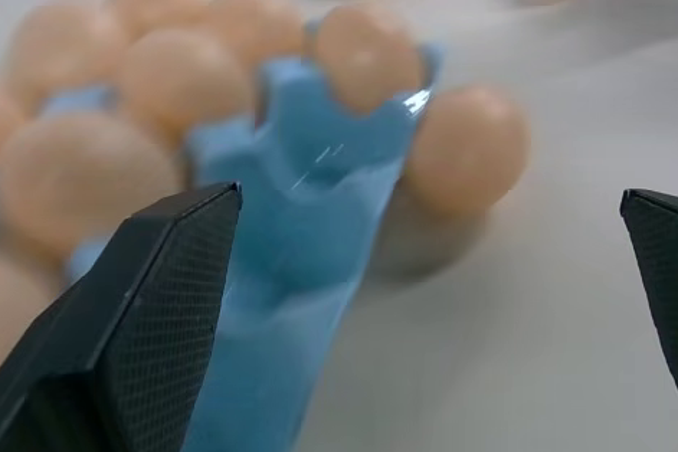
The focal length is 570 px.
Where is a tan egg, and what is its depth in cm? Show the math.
Pixel: (471, 146)
Edge pixels: (444, 213), (495, 91)
Size in pixels = √((495 − 444)² + (213 − 91)²) = 132 px
Real size ≈ 4.2 cm
Depth = focal length × real size / size in pixels = 570 × 4.2 / 132 = 18.1 cm
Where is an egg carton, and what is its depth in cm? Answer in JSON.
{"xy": [317, 170], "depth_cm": 17.0}
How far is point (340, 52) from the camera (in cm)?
19.2
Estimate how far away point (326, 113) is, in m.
0.18
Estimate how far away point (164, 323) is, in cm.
7.0
